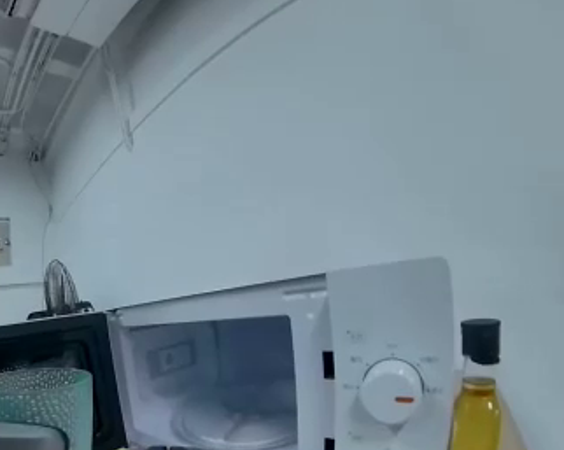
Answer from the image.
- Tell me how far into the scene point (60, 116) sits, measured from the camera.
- About 195.7cm
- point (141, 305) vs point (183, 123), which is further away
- Point (183, 123)
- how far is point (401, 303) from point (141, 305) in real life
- About 29.8cm
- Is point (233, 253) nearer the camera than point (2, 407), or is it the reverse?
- Point (2, 407)
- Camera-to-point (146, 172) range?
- About 136.6cm
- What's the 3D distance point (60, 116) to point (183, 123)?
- About 173.3cm
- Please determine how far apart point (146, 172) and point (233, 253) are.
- About 74.6cm
